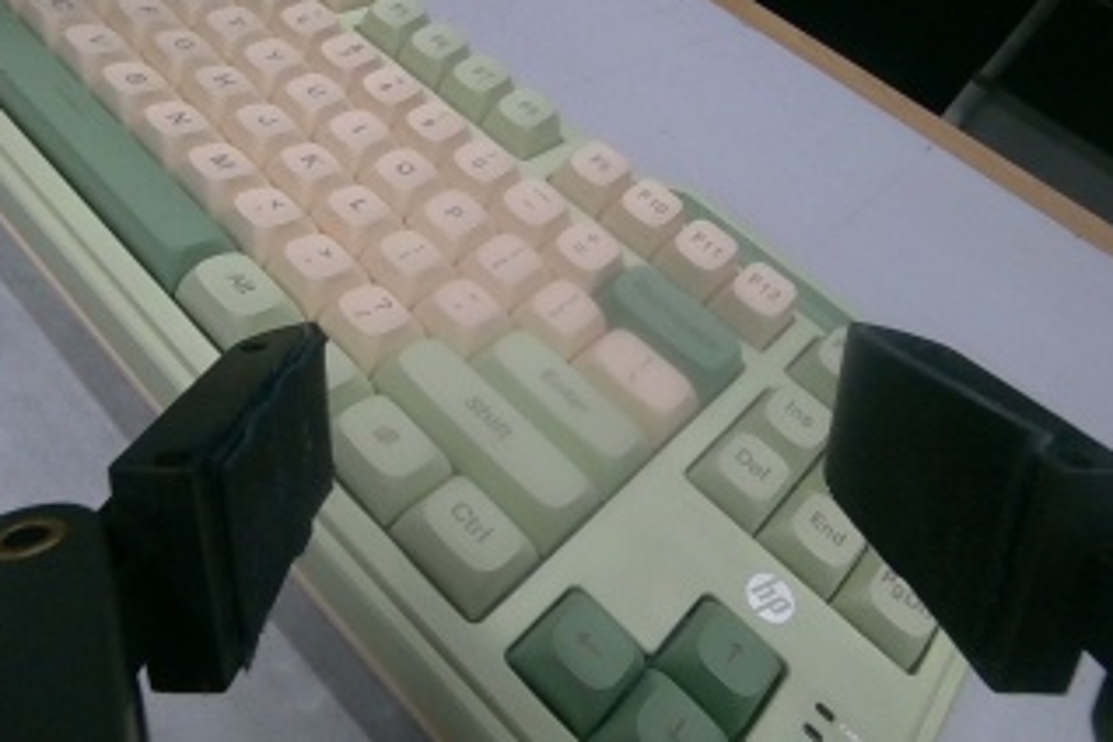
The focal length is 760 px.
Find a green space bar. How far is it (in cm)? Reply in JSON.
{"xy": [106, 166], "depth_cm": 17.2}
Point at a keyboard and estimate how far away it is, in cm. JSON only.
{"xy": [260, 155], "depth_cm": 19.1}
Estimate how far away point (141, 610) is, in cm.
6.8
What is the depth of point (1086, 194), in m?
1.404
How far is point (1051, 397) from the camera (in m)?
0.269
